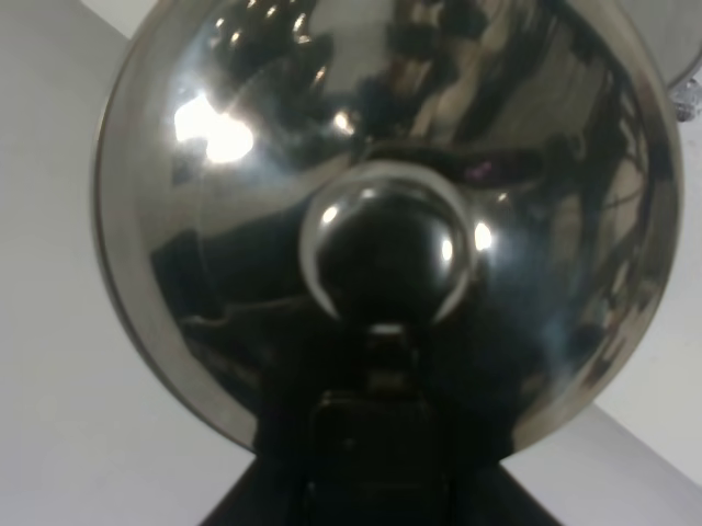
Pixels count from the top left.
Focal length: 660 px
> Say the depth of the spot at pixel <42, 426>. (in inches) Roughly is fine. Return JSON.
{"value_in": 12}
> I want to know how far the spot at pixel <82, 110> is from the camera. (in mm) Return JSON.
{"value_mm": 346}
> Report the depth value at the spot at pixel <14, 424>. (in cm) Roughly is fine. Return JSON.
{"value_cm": 31}
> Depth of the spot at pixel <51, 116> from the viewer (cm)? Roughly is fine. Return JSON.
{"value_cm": 34}
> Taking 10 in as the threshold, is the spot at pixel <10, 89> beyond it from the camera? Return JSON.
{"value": true}
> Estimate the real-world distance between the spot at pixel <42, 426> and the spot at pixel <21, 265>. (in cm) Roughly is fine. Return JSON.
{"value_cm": 8}
